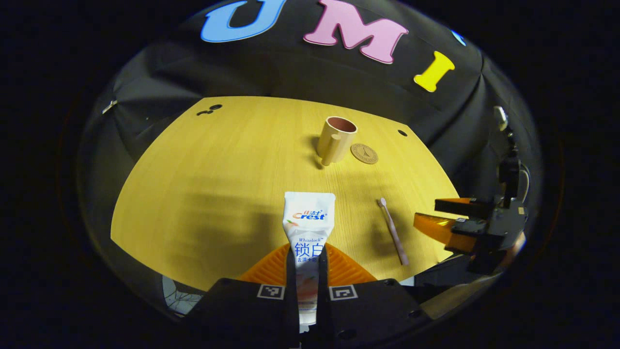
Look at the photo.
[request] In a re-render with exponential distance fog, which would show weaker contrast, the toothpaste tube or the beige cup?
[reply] the beige cup
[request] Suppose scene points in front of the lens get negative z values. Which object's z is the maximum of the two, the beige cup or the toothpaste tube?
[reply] the toothpaste tube
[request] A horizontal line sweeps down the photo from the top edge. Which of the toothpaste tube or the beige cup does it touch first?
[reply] the beige cup
